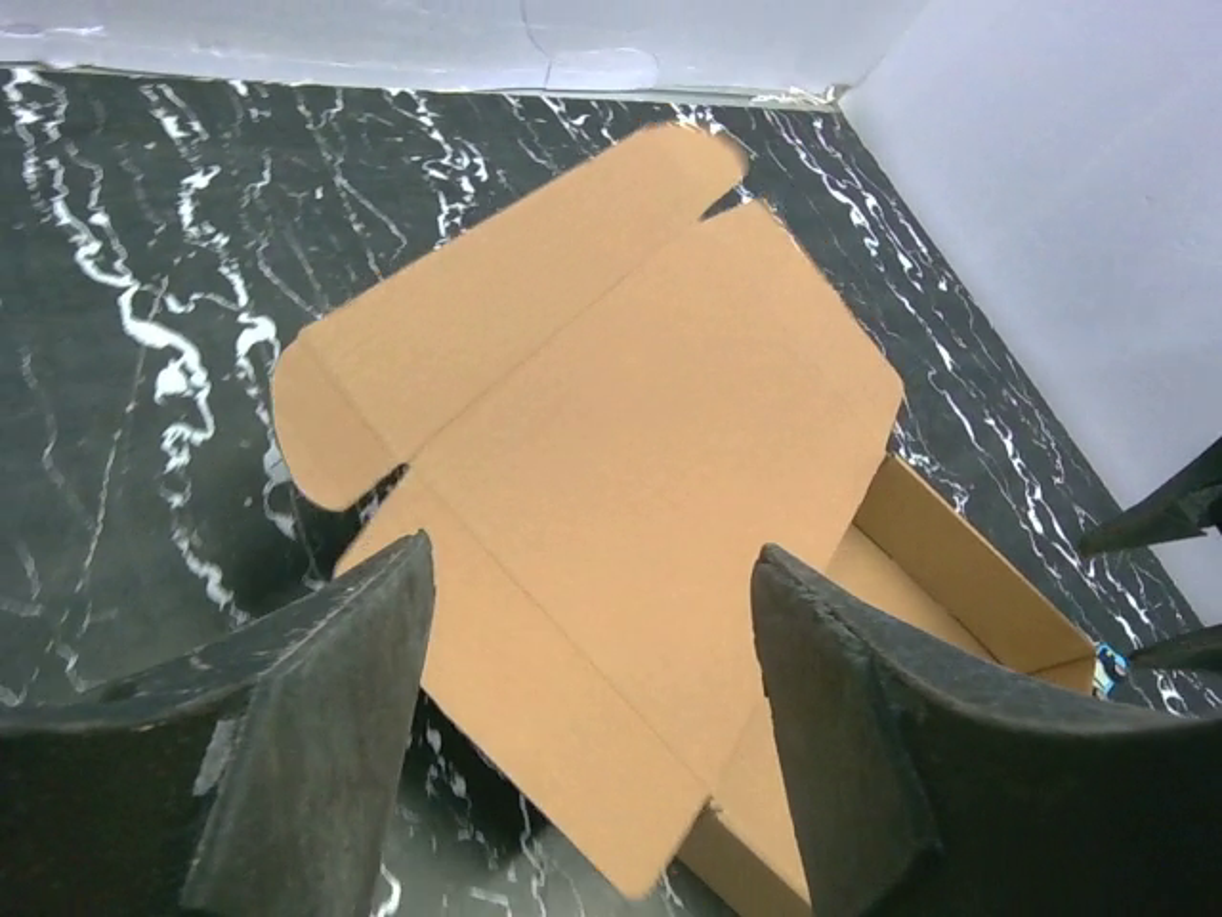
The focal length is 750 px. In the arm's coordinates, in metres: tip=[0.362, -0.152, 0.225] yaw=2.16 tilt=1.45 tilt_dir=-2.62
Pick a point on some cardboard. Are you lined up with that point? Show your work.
Cardboard: at (625, 390)
Where the gripper would land if lowered straight down: (357, 747)
Offset right in the picture ~ 0.069 m
Offset up in the picture ~ 0.136 m
Picture right, in the arm's axes = (cos(yaw), sin(yaw)) = (cos(2.16), sin(2.16)) = (-0.556, 0.831)
Picture up, in the arm's axes = (-sin(yaw), cos(yaw)) = (-0.831, -0.556)
Move = offset right * picture right + offset up * picture up = 0.069 * (-0.556, 0.831) + 0.136 * (-0.831, -0.556) = (-0.151, -0.018) m
New position = tip + move = (0.362, -0.152) + (-0.151, -0.018) = (0.211, -0.170) m
Distance to move = sqrt((-0.151)**2 + (-0.018)**2) = 0.152 m
Lined up (within 0.02 m)? 0.152 >= 0.02, so no
